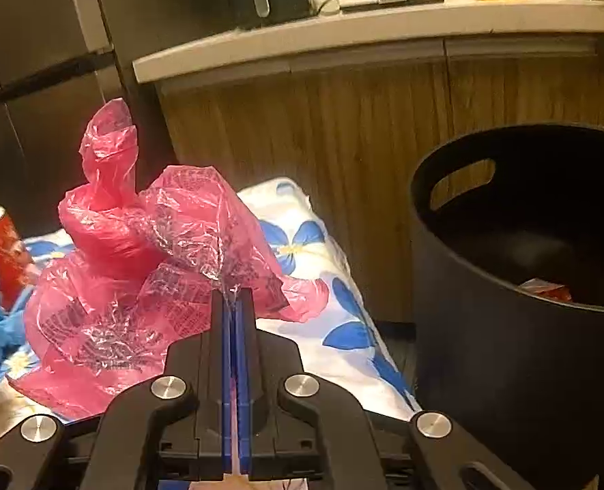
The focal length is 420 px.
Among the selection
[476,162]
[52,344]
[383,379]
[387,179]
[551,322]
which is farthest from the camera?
[387,179]

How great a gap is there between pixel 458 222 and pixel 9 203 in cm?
123.3

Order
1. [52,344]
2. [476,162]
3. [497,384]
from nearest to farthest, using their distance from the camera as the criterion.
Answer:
[52,344]
[497,384]
[476,162]

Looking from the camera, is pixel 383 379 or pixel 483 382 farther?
pixel 383 379

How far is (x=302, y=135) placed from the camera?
817 mm

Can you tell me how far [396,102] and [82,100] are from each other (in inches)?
25.14

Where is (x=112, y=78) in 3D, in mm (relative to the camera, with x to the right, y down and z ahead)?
(-385, -345, 760)

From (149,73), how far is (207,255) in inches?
32.92

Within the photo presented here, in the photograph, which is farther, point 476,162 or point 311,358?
point 476,162

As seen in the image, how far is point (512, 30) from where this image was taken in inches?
22.51

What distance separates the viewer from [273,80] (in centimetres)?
77.0

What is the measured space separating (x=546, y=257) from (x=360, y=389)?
23.0 cm

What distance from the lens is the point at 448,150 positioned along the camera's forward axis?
0.964 ft

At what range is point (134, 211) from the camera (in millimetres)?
132

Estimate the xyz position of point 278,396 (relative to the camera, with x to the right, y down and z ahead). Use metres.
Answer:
(-0.004, 0.031, 0.082)

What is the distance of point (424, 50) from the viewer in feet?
2.154

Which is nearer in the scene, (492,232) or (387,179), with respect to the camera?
(492,232)

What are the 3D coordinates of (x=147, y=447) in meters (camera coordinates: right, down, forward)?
(-0.025, 0.036, 0.063)

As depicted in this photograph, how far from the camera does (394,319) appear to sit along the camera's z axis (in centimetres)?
100.2

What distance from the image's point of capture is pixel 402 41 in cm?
66.0

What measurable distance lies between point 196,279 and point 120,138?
0.190 feet

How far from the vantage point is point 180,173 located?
0.458 feet
